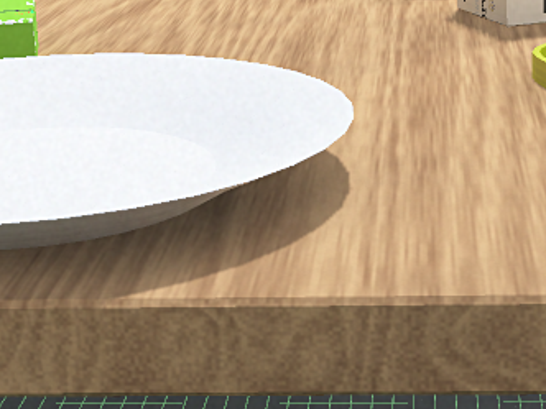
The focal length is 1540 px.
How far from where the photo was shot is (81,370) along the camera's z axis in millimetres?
447

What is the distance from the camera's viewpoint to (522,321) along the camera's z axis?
1.410 ft

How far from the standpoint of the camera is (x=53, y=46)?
2.608 ft

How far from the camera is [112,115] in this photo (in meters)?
0.62

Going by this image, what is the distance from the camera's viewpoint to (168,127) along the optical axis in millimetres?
603

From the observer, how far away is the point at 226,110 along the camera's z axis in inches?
23.63

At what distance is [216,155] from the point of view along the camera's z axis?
0.56 meters

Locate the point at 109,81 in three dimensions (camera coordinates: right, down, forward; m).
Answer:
(-0.068, -0.051, 0.639)

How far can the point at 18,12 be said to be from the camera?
2.440 ft

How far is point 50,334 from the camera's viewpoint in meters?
0.45
